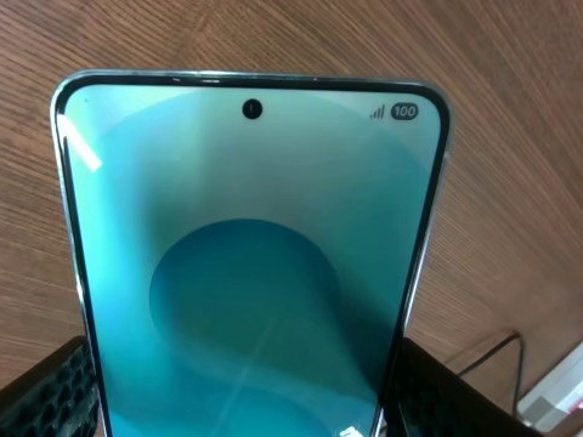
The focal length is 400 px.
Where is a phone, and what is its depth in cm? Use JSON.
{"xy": [250, 180], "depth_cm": 7.1}
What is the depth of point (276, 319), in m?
0.08
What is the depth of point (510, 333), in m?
0.34
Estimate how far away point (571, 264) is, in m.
0.32
